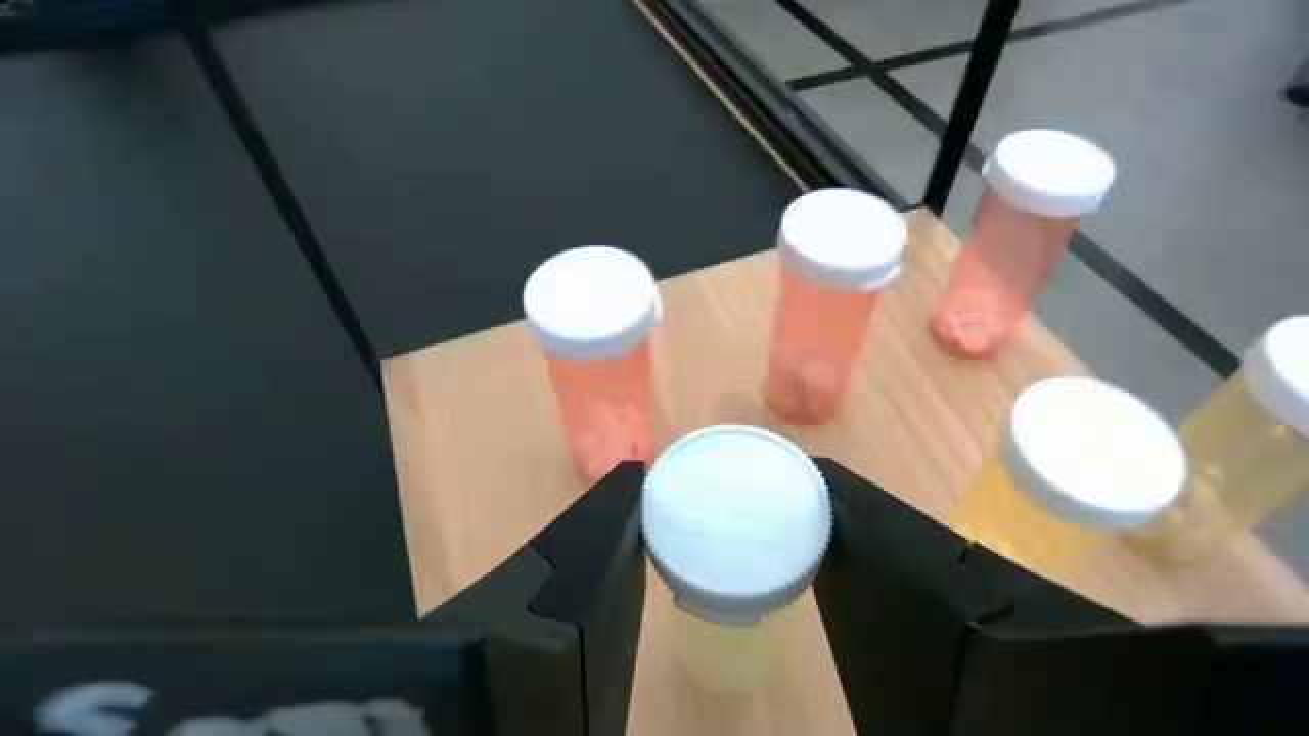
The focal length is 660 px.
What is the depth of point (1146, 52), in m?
2.113
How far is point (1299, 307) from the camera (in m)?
1.412
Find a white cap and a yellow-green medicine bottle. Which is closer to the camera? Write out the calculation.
White cap: pixel (733, 499), depth ≈ 9.4 cm
Yellow-green medicine bottle: pixel (1248, 428), depth ≈ 12.6 cm
Depths: 9.4 < 12.6
Closer: white cap
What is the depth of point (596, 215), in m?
0.316
